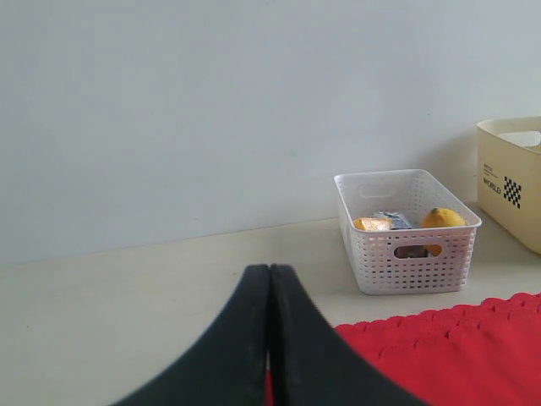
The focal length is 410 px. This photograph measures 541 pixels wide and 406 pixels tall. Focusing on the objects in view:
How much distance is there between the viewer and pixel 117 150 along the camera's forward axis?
0.57m

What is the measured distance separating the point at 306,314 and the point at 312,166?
0.53m

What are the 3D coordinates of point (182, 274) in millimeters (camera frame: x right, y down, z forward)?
(-111, 115, 533)

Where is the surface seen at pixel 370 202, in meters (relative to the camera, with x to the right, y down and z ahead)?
(0.144, 0.026, 0.590)

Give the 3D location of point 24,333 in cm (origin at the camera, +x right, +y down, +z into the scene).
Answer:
(-26.4, 16.1, 45.4)

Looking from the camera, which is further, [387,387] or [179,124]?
[179,124]

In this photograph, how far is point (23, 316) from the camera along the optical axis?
1.591 ft

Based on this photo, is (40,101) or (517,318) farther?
(40,101)

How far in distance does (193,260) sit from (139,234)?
0.11 meters

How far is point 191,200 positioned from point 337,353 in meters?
0.55

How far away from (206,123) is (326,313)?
11.67 inches

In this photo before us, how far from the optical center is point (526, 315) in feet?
1.24

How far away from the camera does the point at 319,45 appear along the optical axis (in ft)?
1.80

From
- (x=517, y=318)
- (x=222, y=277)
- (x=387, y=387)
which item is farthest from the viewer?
(x=222, y=277)

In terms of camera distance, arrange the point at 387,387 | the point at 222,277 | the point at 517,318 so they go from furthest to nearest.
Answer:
the point at 222,277 > the point at 517,318 > the point at 387,387

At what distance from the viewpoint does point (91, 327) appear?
450 millimetres

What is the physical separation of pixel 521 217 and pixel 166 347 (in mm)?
434

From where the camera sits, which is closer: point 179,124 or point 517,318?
point 517,318

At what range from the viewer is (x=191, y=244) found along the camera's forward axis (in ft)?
1.99

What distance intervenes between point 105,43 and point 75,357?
361 millimetres

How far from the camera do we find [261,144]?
0.59 metres

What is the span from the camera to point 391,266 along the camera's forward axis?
43.3cm

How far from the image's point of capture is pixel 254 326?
8.3 cm
